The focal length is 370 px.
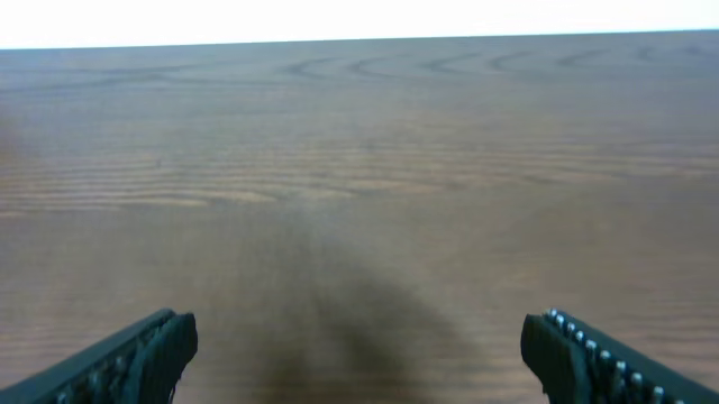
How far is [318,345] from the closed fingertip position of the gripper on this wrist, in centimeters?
16.4

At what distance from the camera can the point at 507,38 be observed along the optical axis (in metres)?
0.584

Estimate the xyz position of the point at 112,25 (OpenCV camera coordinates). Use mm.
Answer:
(-370, -263, 535)

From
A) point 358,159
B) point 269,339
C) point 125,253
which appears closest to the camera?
point 269,339

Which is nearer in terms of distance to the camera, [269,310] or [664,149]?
[269,310]

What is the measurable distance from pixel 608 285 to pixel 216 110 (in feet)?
1.424

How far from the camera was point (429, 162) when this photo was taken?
375mm

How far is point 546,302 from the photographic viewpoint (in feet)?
0.876

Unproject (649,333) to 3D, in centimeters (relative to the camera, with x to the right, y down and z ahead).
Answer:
(20.0, 9.2, 25.2)

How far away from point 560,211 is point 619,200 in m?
0.064

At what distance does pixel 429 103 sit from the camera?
449mm

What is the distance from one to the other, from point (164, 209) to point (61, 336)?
12.0cm

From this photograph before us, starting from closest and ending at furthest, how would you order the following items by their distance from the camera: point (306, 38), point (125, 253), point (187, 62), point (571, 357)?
point (571, 357) < point (125, 253) < point (187, 62) < point (306, 38)

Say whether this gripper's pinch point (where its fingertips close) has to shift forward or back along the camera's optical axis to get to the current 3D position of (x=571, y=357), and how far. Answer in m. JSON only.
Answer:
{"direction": "back", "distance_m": 0.021}

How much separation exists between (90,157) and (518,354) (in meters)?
0.434

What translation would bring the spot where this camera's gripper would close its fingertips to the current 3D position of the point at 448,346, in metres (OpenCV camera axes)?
(0.059, 0.063, 0.149)

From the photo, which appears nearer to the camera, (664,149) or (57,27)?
(664,149)

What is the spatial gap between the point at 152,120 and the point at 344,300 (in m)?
0.324

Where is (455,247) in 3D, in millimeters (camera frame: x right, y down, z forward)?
(77, 37, 301)

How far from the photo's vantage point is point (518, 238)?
308 millimetres

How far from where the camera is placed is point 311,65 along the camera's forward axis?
515 millimetres

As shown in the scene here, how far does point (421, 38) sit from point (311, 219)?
40.4cm

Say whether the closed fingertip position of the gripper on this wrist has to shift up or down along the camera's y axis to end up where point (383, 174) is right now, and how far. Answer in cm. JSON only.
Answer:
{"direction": "up", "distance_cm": 6.1}

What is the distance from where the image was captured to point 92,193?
13.37 inches

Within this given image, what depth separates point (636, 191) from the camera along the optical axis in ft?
1.142

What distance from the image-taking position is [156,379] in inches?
3.09

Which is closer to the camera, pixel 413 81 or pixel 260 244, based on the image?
pixel 260 244
